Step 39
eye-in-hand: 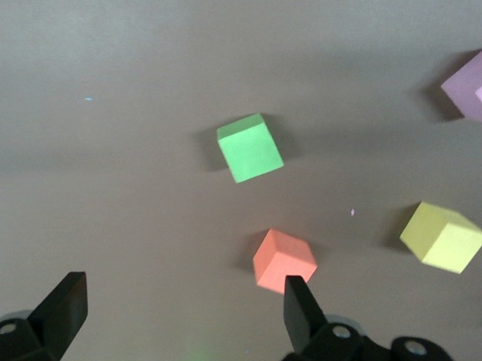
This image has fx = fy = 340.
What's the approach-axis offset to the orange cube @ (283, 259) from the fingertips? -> Around 280 millimeters forward.
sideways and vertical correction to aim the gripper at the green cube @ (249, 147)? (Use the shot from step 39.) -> Roughly 59 millimeters right and 62 millimeters up.
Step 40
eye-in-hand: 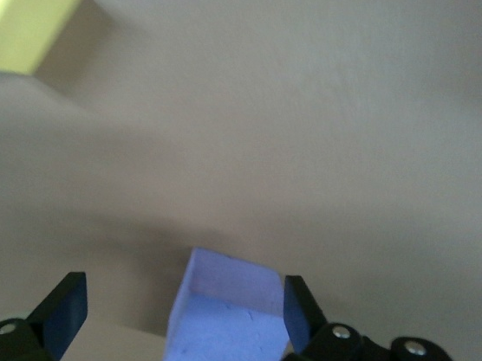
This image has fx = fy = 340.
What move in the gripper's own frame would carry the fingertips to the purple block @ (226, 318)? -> Move 21 millimeters right, 23 millimeters down and 16 millimeters forward.
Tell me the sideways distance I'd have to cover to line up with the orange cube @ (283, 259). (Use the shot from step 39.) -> It's 113 millimeters right.
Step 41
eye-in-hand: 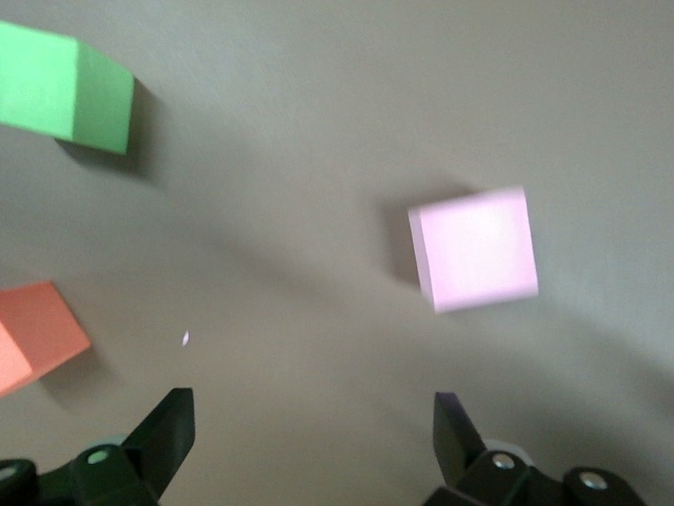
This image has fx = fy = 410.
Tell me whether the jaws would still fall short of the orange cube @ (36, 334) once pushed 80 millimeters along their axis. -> yes
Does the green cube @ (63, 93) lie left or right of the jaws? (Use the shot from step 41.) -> Left, no doubt.
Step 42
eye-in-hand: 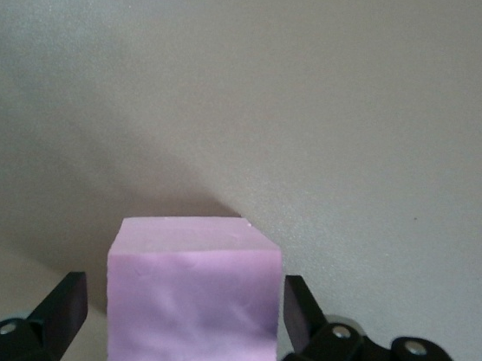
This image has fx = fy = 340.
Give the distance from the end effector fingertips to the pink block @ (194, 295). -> About 53 millimeters.
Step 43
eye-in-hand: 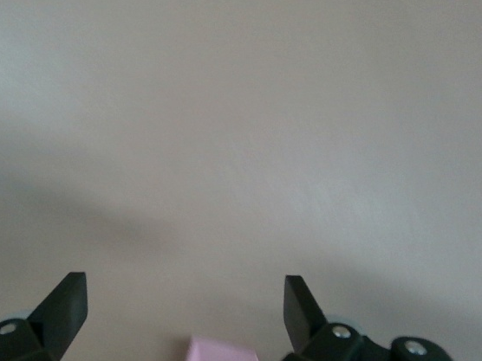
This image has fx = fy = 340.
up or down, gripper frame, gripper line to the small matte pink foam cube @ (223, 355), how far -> Just 140 millimeters down.
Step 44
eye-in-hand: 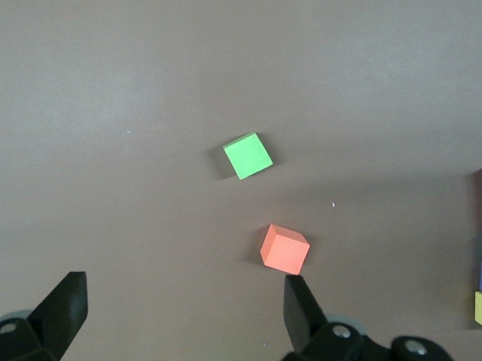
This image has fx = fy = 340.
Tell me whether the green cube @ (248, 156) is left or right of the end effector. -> I'm going with right.
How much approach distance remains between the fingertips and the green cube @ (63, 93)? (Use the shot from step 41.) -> About 96 millimeters.
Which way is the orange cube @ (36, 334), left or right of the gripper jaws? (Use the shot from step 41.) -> Should be left.
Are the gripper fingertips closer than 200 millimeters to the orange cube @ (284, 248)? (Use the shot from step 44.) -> no
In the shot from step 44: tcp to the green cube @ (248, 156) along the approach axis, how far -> Still 395 millimeters.
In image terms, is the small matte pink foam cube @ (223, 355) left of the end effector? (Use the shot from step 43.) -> no
